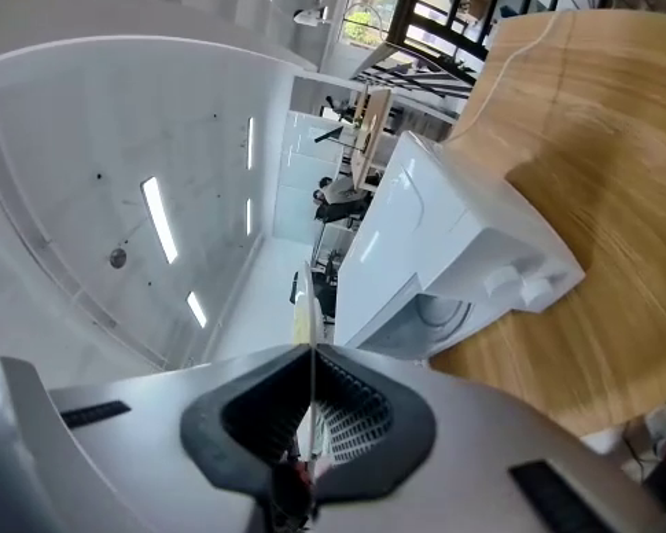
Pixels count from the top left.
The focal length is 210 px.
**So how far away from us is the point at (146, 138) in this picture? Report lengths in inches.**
~71.3 inches

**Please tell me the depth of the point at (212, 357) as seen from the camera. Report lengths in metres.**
~4.172 metres

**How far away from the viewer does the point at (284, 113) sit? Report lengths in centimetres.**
~396.9 centimetres

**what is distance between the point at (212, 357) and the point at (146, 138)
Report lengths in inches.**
~177.2 inches

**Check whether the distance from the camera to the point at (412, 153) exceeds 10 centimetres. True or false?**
True

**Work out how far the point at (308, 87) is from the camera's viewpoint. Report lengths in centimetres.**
~370.3 centimetres

